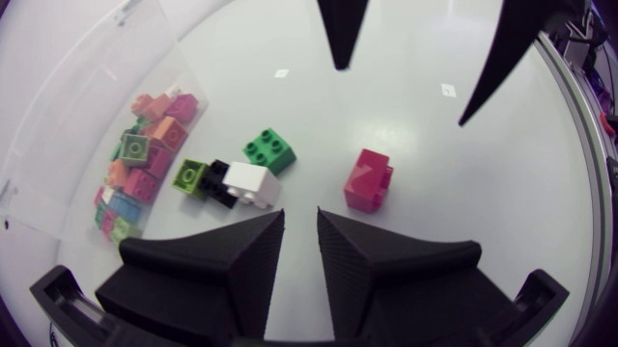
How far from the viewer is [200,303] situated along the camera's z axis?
33 millimetres

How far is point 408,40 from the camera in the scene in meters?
0.237

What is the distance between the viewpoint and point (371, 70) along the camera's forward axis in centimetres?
22.1

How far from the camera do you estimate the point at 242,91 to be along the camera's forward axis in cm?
26.2

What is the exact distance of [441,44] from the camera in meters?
0.218

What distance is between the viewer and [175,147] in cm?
23.1

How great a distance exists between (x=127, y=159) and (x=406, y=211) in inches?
9.87

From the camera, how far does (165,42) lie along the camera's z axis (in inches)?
7.05

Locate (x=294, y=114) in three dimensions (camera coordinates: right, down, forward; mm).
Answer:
(-6, -43, 215)

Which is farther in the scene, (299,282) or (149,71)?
(149,71)

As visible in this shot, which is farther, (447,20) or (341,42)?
(447,20)

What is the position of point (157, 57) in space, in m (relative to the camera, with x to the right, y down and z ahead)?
(-0.148, -0.105, 0.176)

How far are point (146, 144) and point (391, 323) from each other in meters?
0.244

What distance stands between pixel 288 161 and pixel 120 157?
166 millimetres

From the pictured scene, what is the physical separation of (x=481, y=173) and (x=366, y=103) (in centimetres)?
12.4

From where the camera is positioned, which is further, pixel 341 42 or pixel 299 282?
pixel 299 282

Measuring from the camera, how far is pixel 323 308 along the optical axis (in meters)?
0.119
